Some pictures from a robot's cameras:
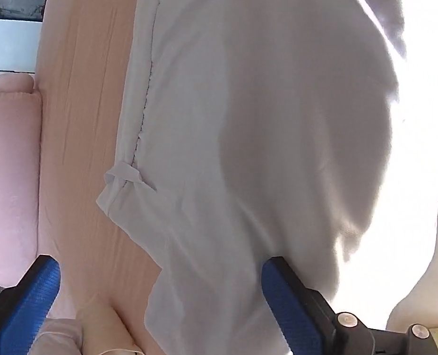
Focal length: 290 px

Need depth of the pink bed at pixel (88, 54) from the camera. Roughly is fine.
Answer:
413 mm
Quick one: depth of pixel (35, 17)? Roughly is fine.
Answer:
1526 mm
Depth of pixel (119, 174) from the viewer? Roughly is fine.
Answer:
288 mm
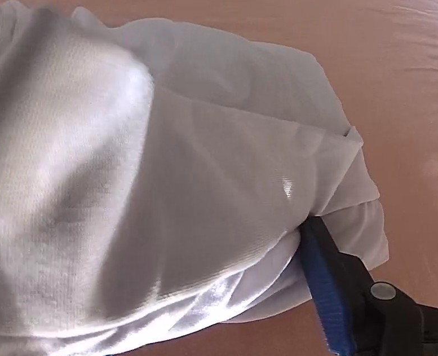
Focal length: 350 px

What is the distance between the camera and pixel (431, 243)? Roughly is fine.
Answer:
194 mm
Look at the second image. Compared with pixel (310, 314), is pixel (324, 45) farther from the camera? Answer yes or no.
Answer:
yes
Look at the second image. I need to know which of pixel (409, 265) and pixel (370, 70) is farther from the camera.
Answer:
pixel (370, 70)
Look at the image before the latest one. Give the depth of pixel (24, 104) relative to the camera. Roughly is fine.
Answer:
749 mm
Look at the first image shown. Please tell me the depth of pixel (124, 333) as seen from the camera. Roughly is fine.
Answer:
286 mm
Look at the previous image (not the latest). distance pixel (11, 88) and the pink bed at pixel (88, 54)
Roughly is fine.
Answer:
592 mm
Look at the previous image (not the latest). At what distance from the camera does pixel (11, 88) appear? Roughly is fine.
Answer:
759 mm
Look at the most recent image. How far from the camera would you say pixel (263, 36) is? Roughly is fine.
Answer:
268 mm
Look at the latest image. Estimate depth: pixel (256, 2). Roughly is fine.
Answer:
295 mm
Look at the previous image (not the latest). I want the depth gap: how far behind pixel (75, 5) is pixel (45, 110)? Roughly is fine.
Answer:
239 mm
